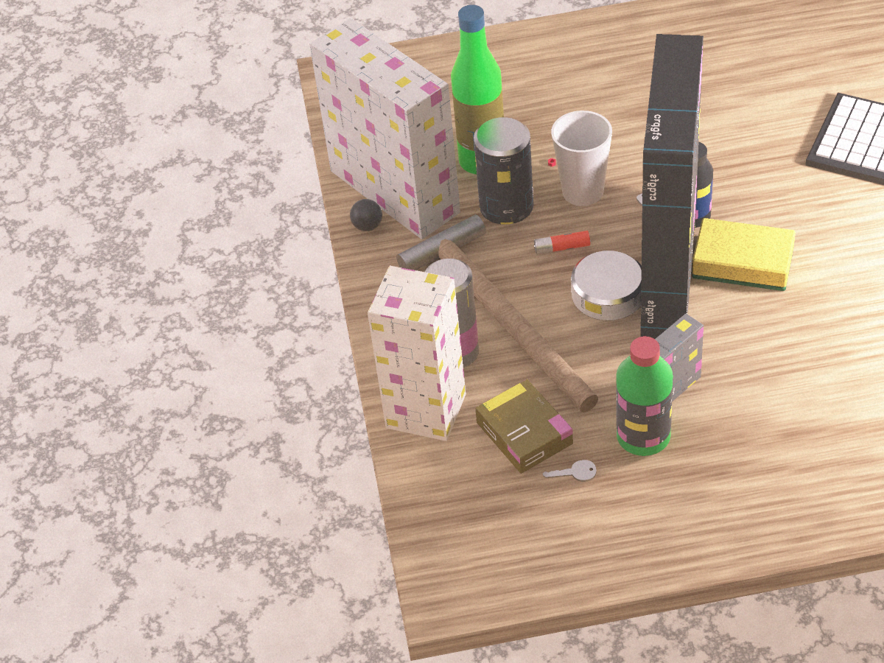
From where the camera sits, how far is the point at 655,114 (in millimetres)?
1846

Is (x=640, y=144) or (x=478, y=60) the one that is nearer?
(x=478, y=60)

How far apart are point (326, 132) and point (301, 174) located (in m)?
1.06

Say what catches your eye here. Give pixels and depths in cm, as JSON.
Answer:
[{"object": "ball", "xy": [365, 215], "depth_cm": 215.4}, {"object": "bottle", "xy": [474, 84], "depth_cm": 212.5}]

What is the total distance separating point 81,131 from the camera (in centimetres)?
338.0

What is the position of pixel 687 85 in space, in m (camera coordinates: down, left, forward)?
(-0.256, -0.256, 1.871)

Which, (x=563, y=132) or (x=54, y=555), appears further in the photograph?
(x=54, y=555)

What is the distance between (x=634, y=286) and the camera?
80.51 inches

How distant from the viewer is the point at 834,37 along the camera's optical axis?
2352mm

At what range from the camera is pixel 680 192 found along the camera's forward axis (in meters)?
1.85

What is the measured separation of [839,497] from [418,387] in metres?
0.46

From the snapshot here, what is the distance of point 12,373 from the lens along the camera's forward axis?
3.00 metres

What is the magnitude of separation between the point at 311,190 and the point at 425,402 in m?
1.37

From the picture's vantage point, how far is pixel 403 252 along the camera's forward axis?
2121 millimetres

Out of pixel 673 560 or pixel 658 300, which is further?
pixel 658 300

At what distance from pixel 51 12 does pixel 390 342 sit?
2017 mm

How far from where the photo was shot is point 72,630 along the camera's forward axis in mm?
2656

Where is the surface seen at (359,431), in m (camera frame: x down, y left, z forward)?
(0.159, 0.132, 2.861)
